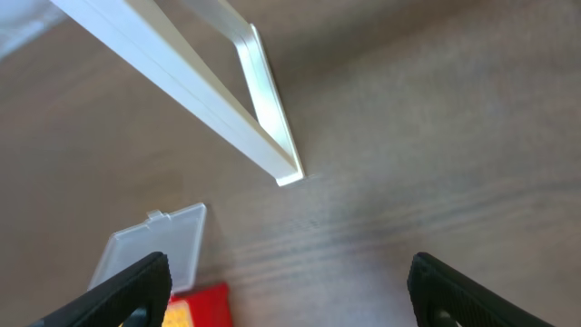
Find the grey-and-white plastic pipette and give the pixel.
I don't see the grey-and-white plastic pipette anywhere in the frame.

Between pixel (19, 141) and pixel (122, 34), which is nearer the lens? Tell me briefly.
pixel (122, 34)

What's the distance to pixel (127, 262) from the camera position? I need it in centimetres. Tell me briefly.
31.6 centimetres or so.

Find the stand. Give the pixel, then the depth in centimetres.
(259, 108), 29.0 centimetres

